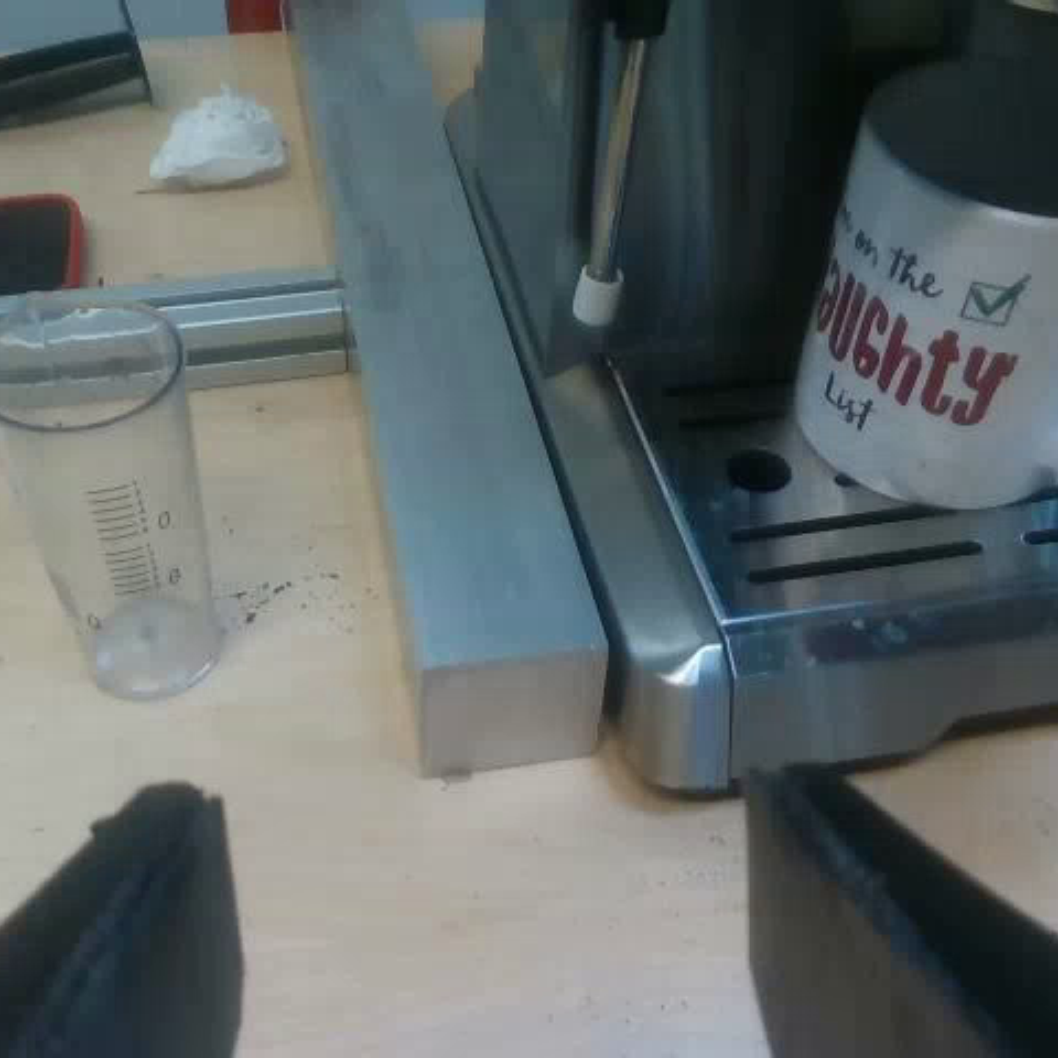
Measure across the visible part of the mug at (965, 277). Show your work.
Real size ≈ 11.6 cm
Opposite edges: (965, 60), (965, 508)
Size in the image = 508 - 60 = 448 px
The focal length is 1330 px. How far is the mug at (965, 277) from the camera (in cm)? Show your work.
Depth = focal length · real size / size in the image = 1330 · 11.6 / 448 = 34.4 cm
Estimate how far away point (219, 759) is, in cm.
37.5
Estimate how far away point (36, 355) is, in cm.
34.4
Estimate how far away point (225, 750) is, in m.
0.378
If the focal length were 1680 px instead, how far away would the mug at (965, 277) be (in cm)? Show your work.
Depth = focal length · real size / size in the image = 1680 · 11.6 / 448 = 43.5 cm
